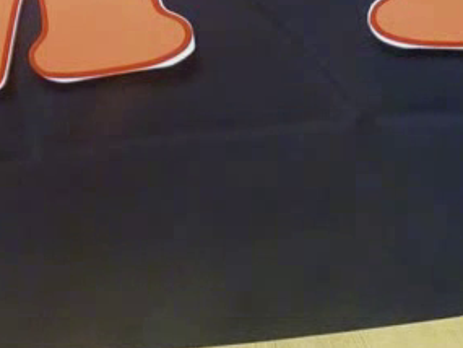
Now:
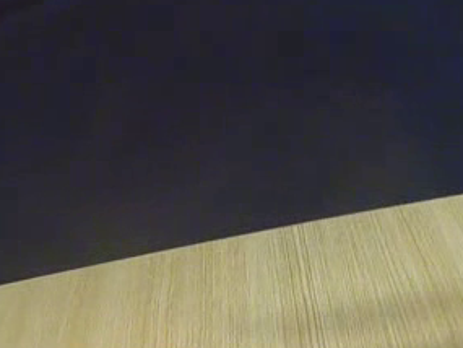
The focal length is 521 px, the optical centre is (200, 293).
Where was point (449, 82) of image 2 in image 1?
[310, 242]
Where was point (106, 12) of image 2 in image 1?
[66, 173]
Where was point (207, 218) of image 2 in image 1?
[123, 334]
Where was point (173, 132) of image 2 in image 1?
[102, 265]
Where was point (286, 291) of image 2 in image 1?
out of view
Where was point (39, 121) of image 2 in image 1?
[9, 243]
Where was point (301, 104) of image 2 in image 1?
[196, 254]
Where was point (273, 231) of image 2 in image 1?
out of view
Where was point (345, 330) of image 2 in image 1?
out of view
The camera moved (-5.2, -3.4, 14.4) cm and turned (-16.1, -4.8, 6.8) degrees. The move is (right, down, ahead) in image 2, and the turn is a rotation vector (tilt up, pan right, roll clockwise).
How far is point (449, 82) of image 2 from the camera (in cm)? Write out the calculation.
Same point in image 1: (310, 242)
Lens distortion: too large to triangulate
Estimated depth ~ 34.6 cm
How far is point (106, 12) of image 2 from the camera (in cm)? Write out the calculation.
Same point in image 1: (66, 173)
Lens distortion: too large to triangulate
Estimated depth ~ 31.3 cm
